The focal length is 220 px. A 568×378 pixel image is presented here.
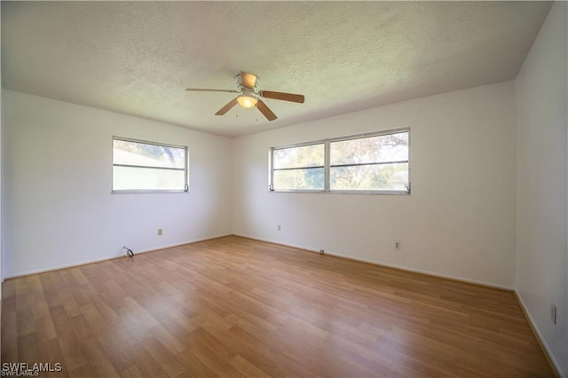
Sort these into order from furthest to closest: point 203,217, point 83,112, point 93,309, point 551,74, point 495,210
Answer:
point 203,217 > point 83,112 > point 495,210 > point 93,309 > point 551,74

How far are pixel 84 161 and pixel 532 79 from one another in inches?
224

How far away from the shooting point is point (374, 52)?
83.5 inches

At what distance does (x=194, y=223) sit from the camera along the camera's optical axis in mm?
5031

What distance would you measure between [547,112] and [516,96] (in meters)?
1.09

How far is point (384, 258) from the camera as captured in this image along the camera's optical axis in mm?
3480

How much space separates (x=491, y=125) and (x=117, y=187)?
18.4 feet

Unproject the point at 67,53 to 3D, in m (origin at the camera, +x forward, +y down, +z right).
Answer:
(2.14, -1.29, -2.07)

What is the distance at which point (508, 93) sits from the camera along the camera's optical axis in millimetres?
2633

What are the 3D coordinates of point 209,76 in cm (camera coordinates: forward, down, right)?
(255, -128, -85)

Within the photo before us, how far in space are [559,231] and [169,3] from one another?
3.10m

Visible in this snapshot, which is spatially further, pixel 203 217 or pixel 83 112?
pixel 203 217

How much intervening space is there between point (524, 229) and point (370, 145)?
2.07m

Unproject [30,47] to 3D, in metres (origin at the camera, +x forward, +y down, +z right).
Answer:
(2.04, -1.29, -2.31)

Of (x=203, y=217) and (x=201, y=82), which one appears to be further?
(x=203, y=217)

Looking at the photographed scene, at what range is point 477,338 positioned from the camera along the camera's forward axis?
1804 mm

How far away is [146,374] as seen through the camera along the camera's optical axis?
1.45 metres

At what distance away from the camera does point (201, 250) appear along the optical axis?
4.33 metres

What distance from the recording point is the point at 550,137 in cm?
170

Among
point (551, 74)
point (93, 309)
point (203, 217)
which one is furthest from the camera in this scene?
point (203, 217)

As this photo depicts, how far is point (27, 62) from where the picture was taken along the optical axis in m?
2.30

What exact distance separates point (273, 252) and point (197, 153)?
2.79 m

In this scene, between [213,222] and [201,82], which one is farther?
[213,222]
